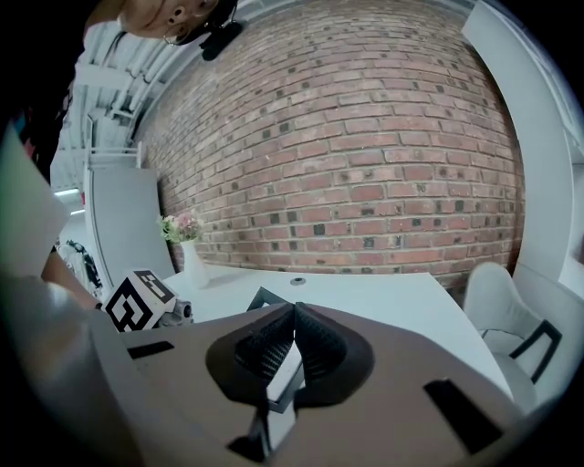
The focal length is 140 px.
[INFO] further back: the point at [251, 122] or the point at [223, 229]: point at [223, 229]
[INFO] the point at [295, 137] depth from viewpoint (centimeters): 47.4
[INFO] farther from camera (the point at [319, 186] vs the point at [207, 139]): point at [207, 139]
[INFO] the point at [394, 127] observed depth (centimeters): 34.7
